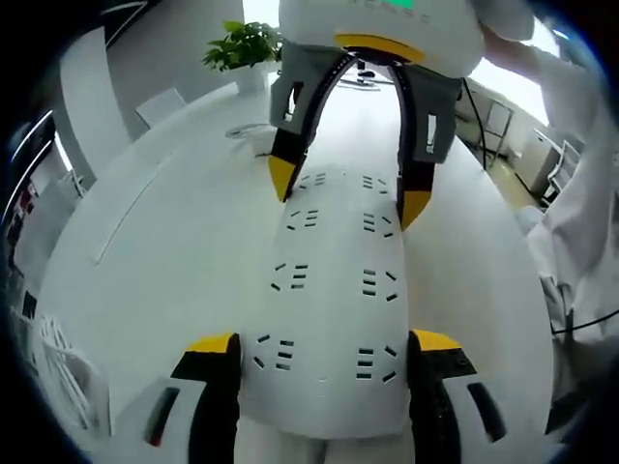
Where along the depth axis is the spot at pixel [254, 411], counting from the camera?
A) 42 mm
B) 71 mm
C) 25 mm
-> B) 71 mm
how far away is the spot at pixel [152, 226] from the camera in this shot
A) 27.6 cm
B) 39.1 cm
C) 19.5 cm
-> C) 19.5 cm
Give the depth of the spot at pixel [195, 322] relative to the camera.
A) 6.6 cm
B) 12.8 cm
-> B) 12.8 cm
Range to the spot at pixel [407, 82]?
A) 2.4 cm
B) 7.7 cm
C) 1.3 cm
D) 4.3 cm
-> B) 7.7 cm
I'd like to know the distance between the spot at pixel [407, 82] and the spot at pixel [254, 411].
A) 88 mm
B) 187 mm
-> B) 187 mm
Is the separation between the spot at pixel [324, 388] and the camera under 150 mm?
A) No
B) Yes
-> B) Yes
